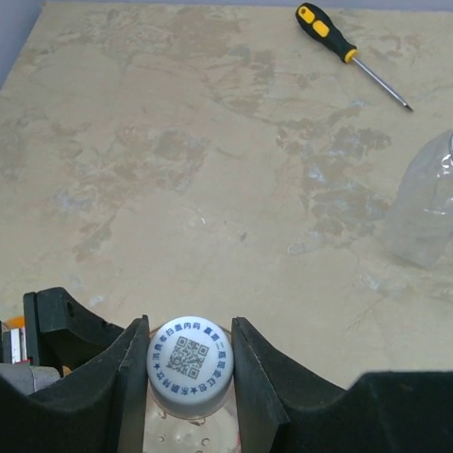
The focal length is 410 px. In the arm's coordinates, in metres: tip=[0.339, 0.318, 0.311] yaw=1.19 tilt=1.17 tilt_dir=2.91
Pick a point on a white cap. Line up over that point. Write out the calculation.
White cap: at (189, 360)
Where the gripper would land: (191, 332)
Error right in the picture ≈ 0.004 m
Error up in the picture ≈ -0.012 m
Picture right, in the arm's axes = (cos(yaw), sin(yaw)) = (cos(1.19), sin(1.19)) = (0.372, 0.928)
Picture up, in the arm's axes = (-sin(yaw), cos(yaw)) = (-0.928, 0.372)
Move = error right × picture right + error up × picture up = 0.004 × (0.372, 0.928) + (-0.012) × (-0.928, 0.372) = (0.013, -0.001) m
Target = tip + move = (0.339, 0.318) + (0.013, -0.001) = (0.352, 0.317) m
Length of the move = √(0.013² + (-0.001)²) = 0.013 m
Lined up to begin with (within 0.02 m)? 0.013 < 0.02, so yes
